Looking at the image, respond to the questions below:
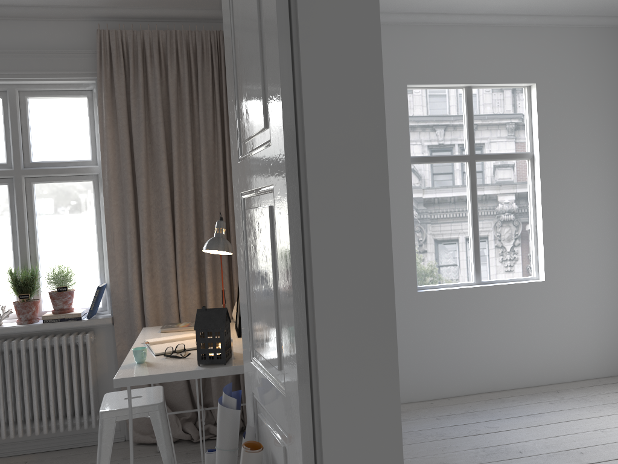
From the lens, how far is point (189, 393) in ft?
11.3

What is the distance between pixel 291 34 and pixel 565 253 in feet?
11.3

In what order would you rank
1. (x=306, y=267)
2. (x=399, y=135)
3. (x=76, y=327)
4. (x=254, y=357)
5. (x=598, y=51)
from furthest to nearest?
(x=598, y=51)
(x=399, y=135)
(x=76, y=327)
(x=254, y=357)
(x=306, y=267)

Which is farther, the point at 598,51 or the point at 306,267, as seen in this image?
the point at 598,51

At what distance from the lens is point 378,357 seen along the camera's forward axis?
1454 mm

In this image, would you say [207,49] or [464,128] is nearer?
[207,49]

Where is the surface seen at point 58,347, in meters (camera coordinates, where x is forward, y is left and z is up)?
(3.32, 1.55, -0.72)

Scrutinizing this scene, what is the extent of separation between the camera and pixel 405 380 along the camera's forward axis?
389 cm

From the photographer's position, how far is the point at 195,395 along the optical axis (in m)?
3.41

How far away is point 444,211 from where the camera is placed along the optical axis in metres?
7.49

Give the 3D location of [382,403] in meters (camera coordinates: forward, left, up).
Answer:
(1.46, -0.20, -0.47)

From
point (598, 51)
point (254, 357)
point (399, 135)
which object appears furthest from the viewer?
point (598, 51)

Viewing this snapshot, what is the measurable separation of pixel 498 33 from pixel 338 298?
3.32m

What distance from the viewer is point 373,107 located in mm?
1441

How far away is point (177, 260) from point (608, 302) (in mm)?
3309

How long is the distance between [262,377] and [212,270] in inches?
68.5

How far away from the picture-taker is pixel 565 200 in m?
4.12

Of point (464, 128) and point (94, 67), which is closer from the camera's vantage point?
point (94, 67)

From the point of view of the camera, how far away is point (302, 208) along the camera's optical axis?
144 cm

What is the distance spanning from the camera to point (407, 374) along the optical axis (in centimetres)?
389

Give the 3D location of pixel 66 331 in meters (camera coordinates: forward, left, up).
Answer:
(3.44, 1.56, -0.65)

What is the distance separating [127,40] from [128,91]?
1.04 ft

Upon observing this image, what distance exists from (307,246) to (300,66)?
476mm
